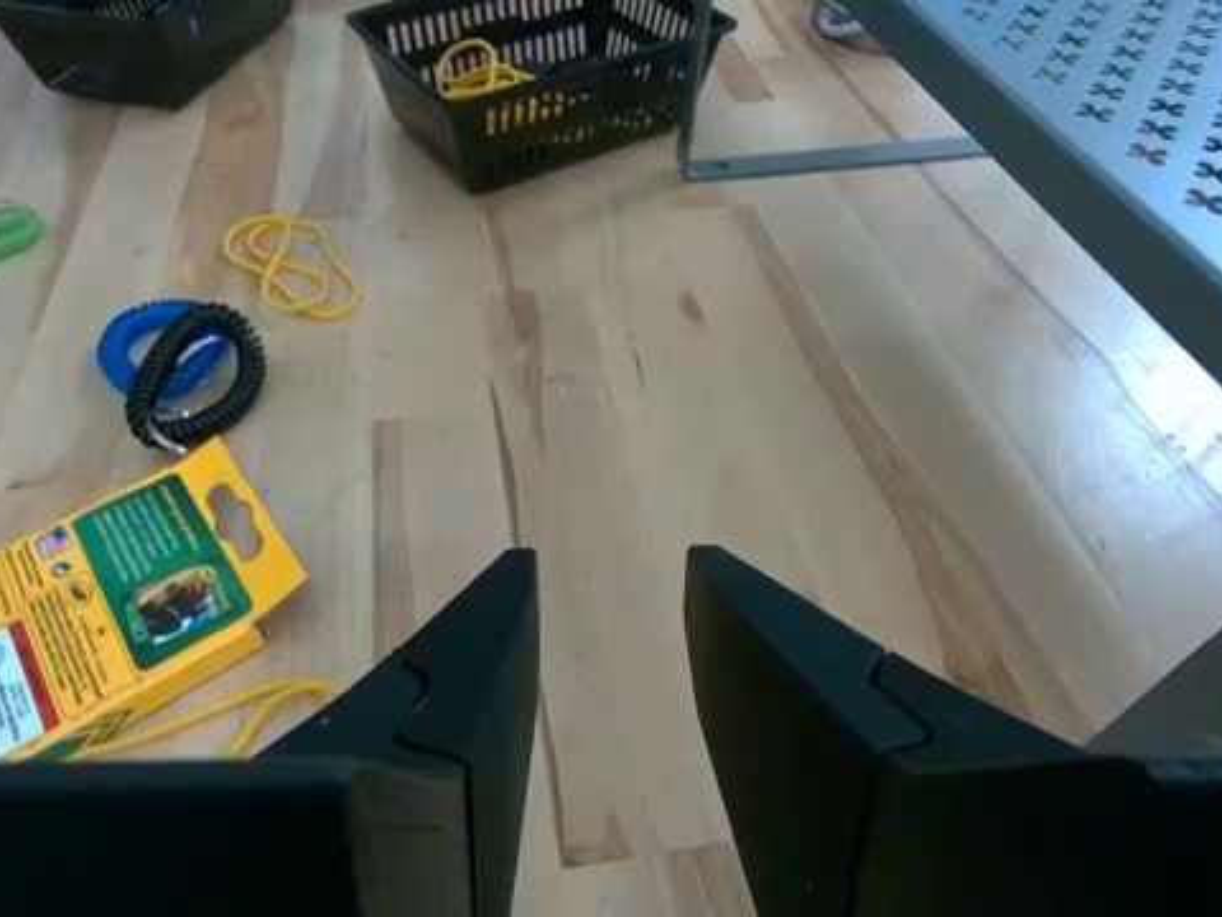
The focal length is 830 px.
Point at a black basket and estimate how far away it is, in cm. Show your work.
Location: (602, 92)
Edge pixels: (385, 95), (683, 95)
Apparent size = 683 - 385 = 298 px
Real size ≈ 14.3 cm
Distance from the camera = focal length × real size / apparent size = 830 × 14.3 / 298 = 39.8 cm
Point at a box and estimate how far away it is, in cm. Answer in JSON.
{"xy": [8, 666], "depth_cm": 21.9}
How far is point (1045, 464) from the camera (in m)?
0.277
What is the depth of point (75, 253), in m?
0.358
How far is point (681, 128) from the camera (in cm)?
37.9
